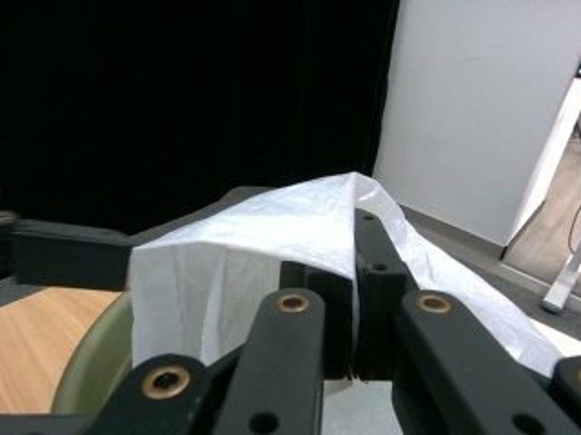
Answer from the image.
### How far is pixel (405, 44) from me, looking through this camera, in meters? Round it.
1.73 m.

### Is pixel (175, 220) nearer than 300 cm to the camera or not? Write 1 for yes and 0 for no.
1

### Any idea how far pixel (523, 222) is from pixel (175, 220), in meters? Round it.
1.63 m.

